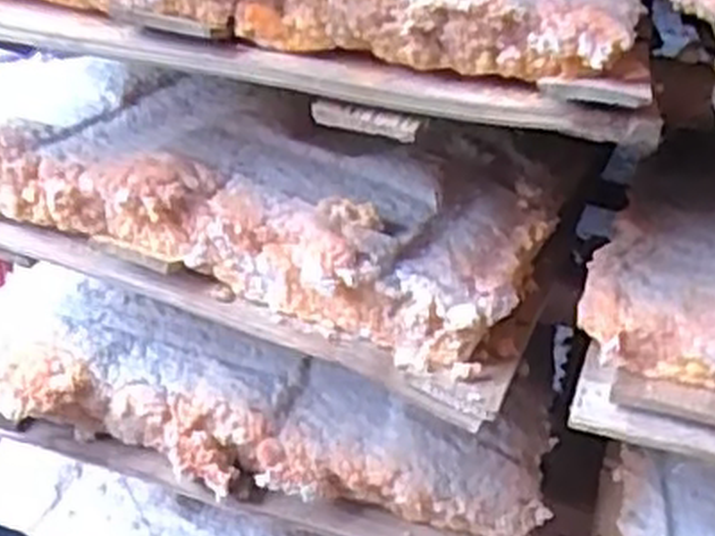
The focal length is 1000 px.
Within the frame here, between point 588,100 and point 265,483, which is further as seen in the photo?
point 265,483

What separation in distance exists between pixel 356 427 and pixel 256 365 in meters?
0.043

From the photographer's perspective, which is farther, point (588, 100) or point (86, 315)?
point (86, 315)

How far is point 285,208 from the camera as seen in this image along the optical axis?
278 mm

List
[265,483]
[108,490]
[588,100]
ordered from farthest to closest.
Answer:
[108,490] > [265,483] > [588,100]

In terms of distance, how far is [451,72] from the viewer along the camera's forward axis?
24.1 cm

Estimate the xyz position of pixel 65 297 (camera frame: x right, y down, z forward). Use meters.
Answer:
(-0.112, 0.011, 0.377)

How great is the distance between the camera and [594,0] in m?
0.236

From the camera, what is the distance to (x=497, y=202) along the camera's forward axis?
12.77 inches

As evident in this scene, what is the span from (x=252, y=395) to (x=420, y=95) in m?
0.142

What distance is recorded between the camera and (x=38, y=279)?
0.391 metres

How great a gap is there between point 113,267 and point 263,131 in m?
0.066

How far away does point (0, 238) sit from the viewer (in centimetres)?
30.3

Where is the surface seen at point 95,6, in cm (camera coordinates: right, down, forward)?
(-6.7, -6.7, 25.3)

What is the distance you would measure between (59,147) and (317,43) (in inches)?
3.95

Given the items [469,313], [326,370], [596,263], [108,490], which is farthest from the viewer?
[108,490]

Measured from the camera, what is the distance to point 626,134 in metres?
0.229

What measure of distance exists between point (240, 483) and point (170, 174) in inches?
4.55

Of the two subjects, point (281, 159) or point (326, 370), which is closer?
point (281, 159)

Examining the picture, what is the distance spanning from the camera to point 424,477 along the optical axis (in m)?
0.332

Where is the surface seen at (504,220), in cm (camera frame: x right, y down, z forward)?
(4.6, -1.5, 31.2)

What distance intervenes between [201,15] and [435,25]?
5.9cm

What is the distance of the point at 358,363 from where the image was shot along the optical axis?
274mm
